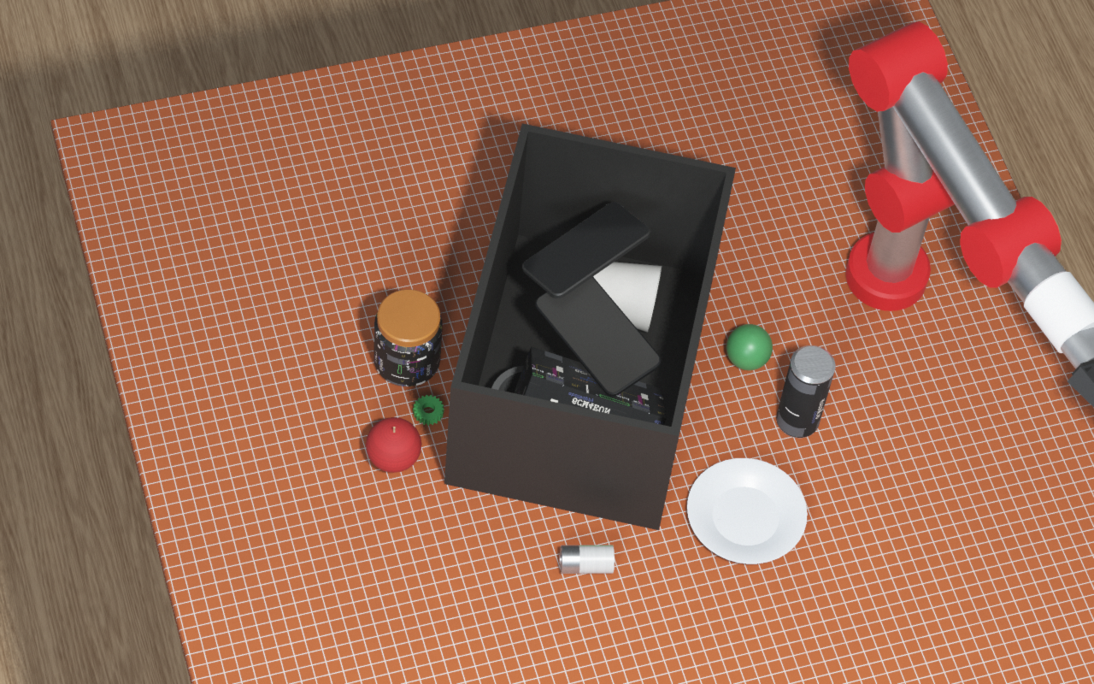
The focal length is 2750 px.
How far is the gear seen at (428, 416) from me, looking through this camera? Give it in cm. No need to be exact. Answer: 329
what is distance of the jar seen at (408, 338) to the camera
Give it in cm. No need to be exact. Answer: 324
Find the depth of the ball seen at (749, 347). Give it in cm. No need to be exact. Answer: 333
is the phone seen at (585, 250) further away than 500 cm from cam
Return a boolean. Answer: false
